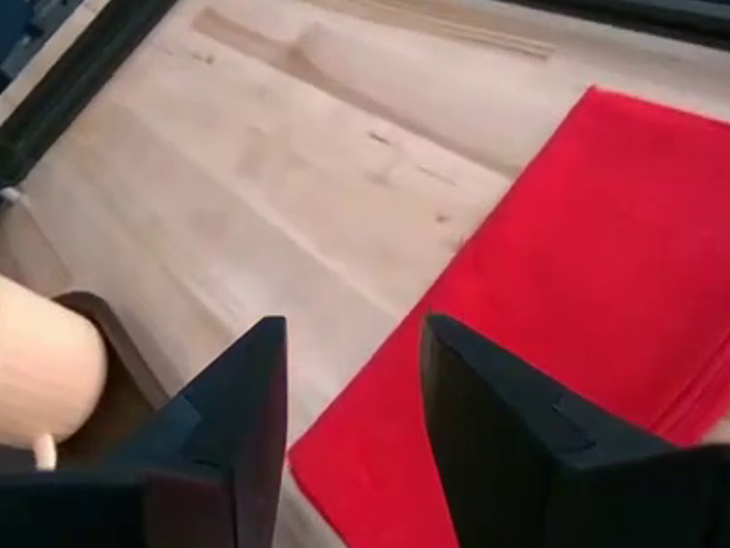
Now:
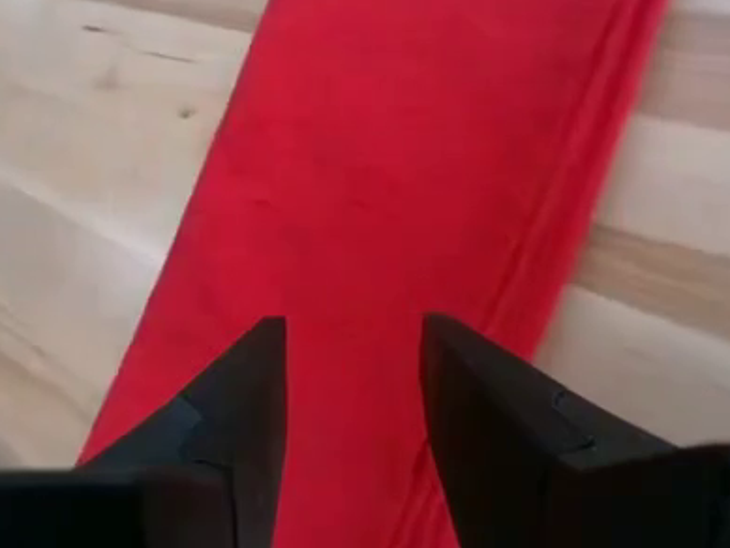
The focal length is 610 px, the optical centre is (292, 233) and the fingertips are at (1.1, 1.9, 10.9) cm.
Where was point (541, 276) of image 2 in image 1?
[703, 409]
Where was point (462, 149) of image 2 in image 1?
[661, 304]
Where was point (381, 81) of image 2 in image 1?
[608, 242]
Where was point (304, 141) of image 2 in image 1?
[536, 265]
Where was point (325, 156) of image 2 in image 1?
[553, 280]
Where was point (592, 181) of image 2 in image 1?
out of view
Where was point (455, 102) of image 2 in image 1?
[661, 272]
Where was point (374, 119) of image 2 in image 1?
[596, 265]
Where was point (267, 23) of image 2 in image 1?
[526, 177]
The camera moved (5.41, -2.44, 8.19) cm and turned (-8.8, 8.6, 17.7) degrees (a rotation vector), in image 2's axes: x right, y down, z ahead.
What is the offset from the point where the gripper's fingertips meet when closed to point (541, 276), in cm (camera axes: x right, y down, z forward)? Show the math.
Match in image 1: (703, 409)
Lens distortion: small
Corrected for the turn = (703, 409) rotated by (8.8, -8.6, -17.7) degrees = (593, 196)
Shift in y = 196 - 276 = -80 px
Pixels from centre = 196 - 233 = -37 px
Depth = (focal length · move down - pixels from centre · move ahead) / shift = (610 · (-2.44) - (-37) · 8.19) / (-80) = (-1488.4 - (-303.03)) / (-80) = -1185.37 / (-80) = 14.8 cm
Right of the camera = (x - centre x) · depth / focal length = (541 - 292) · 14.8 / 610 = 6.0 cm
Down from the camera = (y - centre y) · depth / focal length = (276 - 233) · 14.8 / 610 = 1.0 cm
Offset = (right, down, depth) - fingertips = (6.0, 1.0, 14.8) - (1.1, 1.9, 10.9) = (4.9, -0.9, 3.9) cm
Between the fingers? no
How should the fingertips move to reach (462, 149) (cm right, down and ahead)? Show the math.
Match in image 1: (661, 304)
Lens distortion: small
Corrected for the turn = (661, 304) rotated by (8.8, -8.6, -17.7) degrees = (539, 115)
Shift in x = 539 - 462 = 77 px
Pixels from centre = 539 - 292 = 247 px
Depth = (focal length · move right - pixels from centre · move ahead) / shift = (610 · 5.41 - 247 · 8.19) / 77 = (3300.1 - 2022.93) / 77 = 1277.17 / 77 = 16.6 cm
Right of the camera = (x - centre x) · depth / focal length = (462 - 292) · 16.6 / 610 = 4.6 cm
Down from the camera = (y - centre y) · depth / focal length = (149 - 233) · 16.6 / 610 = -2.3 cm
Offset = (right, down, depth) - fingertips = (4.6, -2.3, 16.6) - (1.1, 1.9, 10.9) = (3.5, -4.2, 5.7) cm
Between the fingers? no
